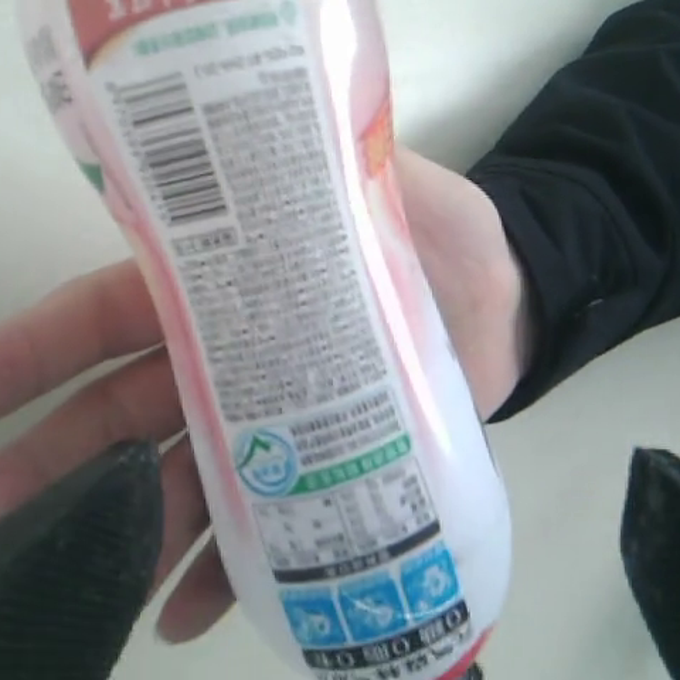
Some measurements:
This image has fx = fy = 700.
<question>If the image were flipped top to bottom before planning, on which side, left or right, would the barcode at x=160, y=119 appear?</question>
<answer>left</answer>
<question>With columns numbered from the right edge, is the column shift that would bring the barcode to the centre positive or negative?</question>
<answer>negative</answer>
